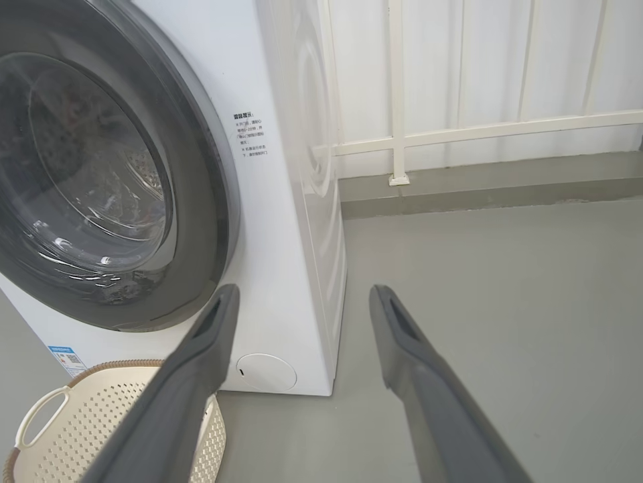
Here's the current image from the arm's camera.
Please tell me the depth of pixel column 503, row 300 as seen from the camera. Use centimetres.
Answer:
74.8
Which is the more distant of pixel column 427, row 296 and pixel column 45, row 126?
Answer:
pixel column 427, row 296
What's the camera's distance to pixel column 266, row 52 (centimetres)?
Answer:
31.3
Is pixel column 507, row 363 more distant from the camera than 32 cm? (Y/N)
Answer:
Y
In this picture, how far from the camera is pixel column 113, row 46 (centimetres)?
Answer:
28.4
Could you tell me how far apart pixel column 309, row 115 and pixel column 45, row 126 really are (centimetres)?
Answer:
37.0
For this image, determine the depth of pixel column 309, row 115. Use centimetres.
Answer:
47.8
If you measured straight from pixel column 113, row 46 to pixel column 503, row 300 with a ruler, what would you get (centimetres)?
Answer:
81.3
